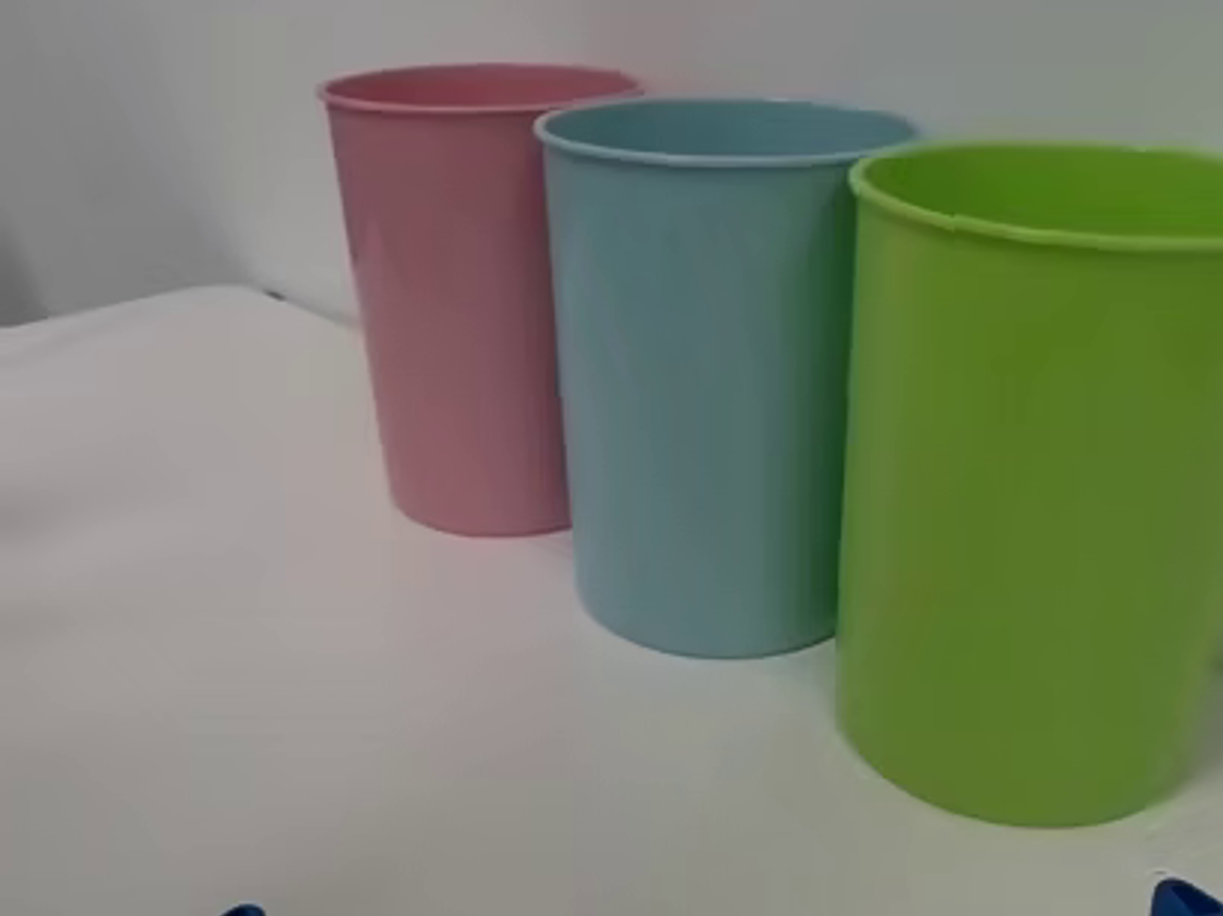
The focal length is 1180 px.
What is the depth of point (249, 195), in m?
0.99
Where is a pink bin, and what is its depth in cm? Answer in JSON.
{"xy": [445, 219], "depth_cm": 54.7}
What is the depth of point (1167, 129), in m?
0.47
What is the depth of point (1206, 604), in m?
0.41
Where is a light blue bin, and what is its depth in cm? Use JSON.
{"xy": [702, 293], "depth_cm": 45.2}
